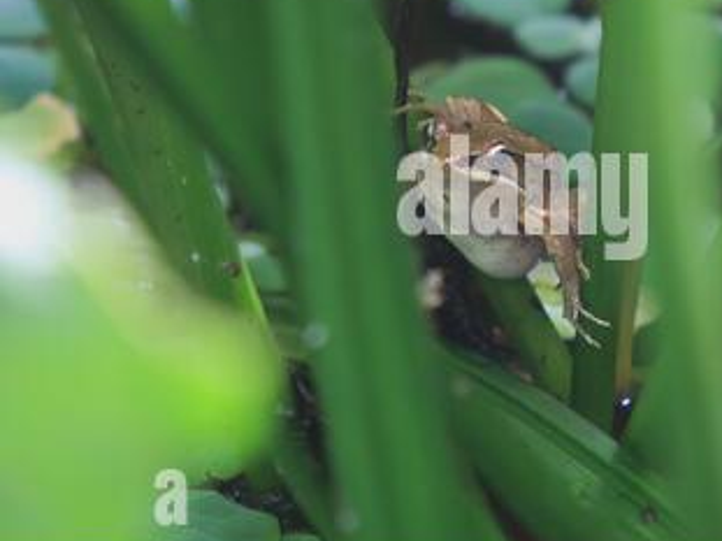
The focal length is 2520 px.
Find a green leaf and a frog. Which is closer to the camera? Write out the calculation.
Green leaf: pixel (556, 465), depth ≈ 39.2 cm
Frog: pixel (479, 177), depth ≈ 43.8 cm
Comparison: 39.2 < 43.8
Answer: green leaf
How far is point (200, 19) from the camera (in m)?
0.342
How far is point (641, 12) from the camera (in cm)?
27.8
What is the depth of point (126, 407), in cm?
24.5
